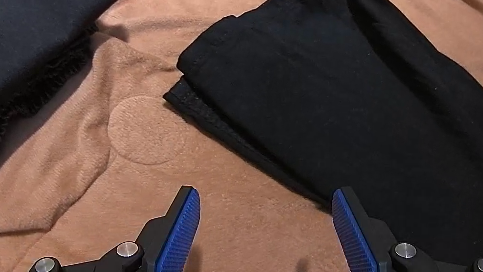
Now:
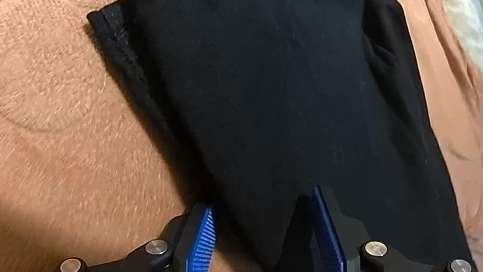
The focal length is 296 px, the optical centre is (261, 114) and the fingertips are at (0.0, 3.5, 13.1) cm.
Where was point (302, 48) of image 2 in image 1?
[303, 55]
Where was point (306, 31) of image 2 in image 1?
[302, 45]
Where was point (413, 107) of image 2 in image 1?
[414, 55]
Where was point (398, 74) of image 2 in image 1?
[387, 37]
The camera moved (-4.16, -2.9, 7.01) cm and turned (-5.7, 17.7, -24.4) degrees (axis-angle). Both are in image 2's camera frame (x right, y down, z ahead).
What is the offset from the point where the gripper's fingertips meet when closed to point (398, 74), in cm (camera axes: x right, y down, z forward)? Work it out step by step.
Match in image 1: (387, 37)
Lens distortion: large, but it mostly cancels out here
With the camera's turn undone = (387, 37) rotated by (5.7, -17.7, 24.4) degrees = (317, 51)
Parallax in x = 317 - 398 = -81 px
Pixels from centre = 317 - 261 = 56 px
Depth = (focal length × move right - pixels from centre × move ahead) / parallax = (296 × (-4.16) - 56 × 7.01) / (-81) = (-1231.36 - 392.56) / (-81) = -1623.92 / (-81) = 20.0 cm
Right of the camera ≈ 10.1 cm
Down from the camera ≈ -2.9 cm
Offset = (right, down, depth) - fingertips = (10.1, -2.9, 20.0) - (0.0, 3.5, 13.1) = (10.1, -6.4, 6.9) cm
Would closing now pinch that exact spot? no
